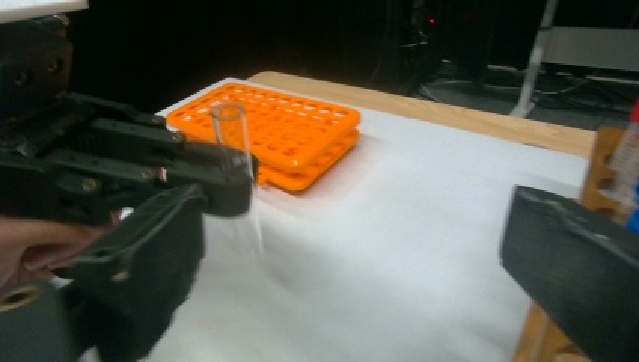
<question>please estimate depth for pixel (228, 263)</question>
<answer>291 mm</answer>
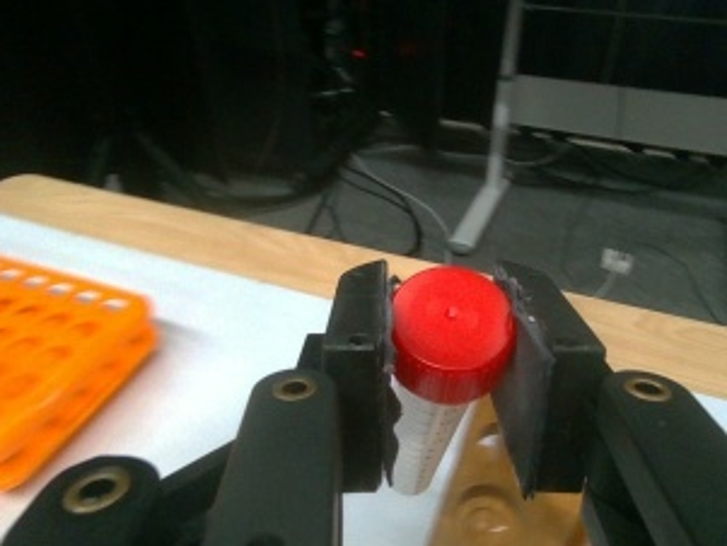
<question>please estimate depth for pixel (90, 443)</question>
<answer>310 mm</answer>
